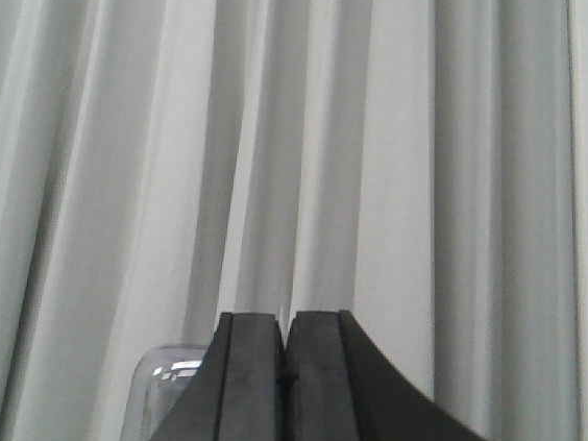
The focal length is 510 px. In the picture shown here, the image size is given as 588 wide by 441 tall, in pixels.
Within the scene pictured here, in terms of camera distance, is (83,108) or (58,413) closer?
(58,413)

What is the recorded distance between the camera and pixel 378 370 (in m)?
0.087

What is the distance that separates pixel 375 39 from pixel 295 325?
912 millimetres

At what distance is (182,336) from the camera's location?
873 millimetres

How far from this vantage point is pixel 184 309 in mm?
882

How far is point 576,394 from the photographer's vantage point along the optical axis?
0.846m

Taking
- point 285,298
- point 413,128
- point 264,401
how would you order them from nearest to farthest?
point 264,401 < point 413,128 < point 285,298

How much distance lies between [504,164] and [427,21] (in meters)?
0.281

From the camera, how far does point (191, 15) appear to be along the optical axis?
3.079ft

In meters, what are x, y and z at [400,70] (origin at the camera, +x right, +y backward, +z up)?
(0.180, -0.873, 0.254)

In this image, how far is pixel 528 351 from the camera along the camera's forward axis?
0.875 meters

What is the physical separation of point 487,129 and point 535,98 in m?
0.109

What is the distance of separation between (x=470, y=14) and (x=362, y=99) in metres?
0.236

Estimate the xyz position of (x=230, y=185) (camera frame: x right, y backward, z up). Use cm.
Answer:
(-11.1, -90.4, 6.2)

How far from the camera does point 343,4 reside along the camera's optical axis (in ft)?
2.935

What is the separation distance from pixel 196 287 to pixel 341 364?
0.830 metres

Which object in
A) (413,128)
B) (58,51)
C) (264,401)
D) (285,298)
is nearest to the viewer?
(264,401)

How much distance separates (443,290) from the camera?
888 millimetres

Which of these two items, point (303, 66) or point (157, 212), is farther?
point (303, 66)

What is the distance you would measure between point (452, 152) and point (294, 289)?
1.150ft

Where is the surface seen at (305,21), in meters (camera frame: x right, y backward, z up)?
(0.023, -0.978, 0.379)

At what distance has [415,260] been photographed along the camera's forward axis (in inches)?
33.56

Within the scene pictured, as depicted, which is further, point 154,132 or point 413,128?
point 154,132
